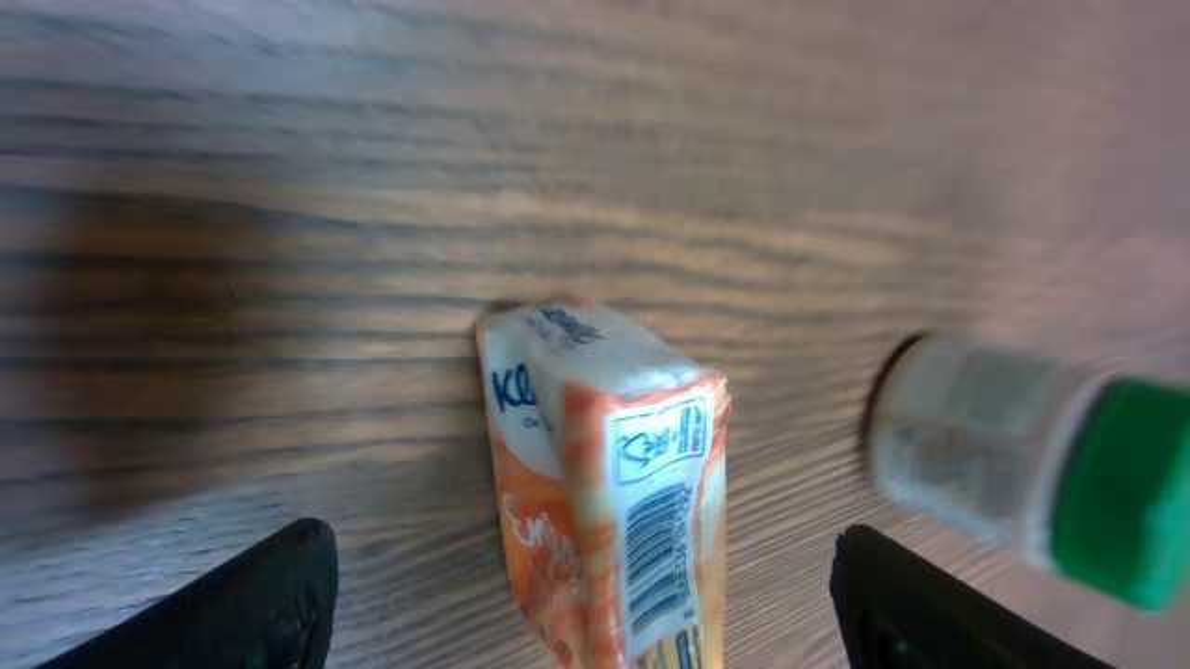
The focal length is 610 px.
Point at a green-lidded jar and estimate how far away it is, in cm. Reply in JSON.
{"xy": [1031, 446], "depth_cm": 17.6}
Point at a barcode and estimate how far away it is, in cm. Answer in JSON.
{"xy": [659, 560], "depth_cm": 8.7}
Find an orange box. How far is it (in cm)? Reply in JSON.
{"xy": [605, 406], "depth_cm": 8.2}
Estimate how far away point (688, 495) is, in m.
0.088
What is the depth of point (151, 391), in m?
0.096
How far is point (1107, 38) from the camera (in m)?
0.269
